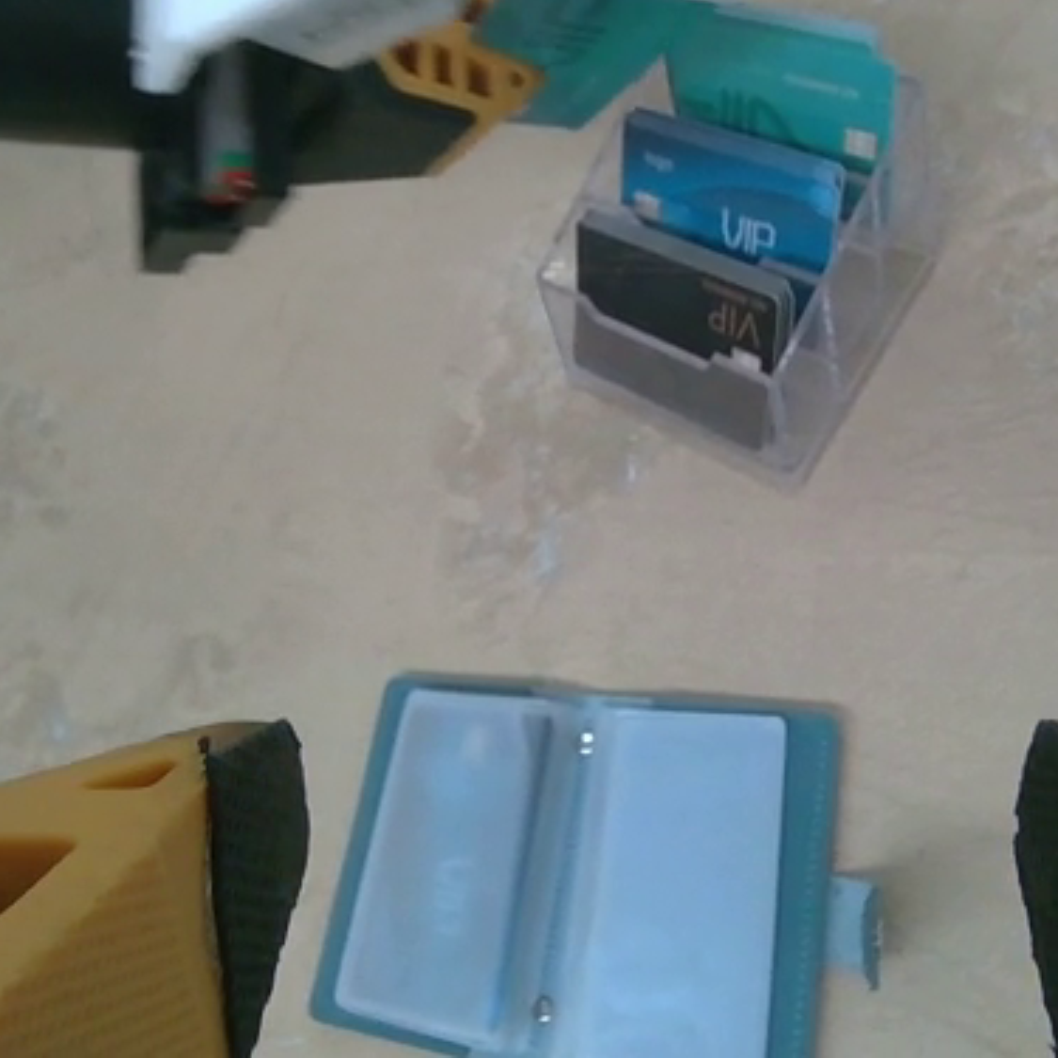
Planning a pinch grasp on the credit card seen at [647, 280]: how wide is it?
Around 3.4 cm across.
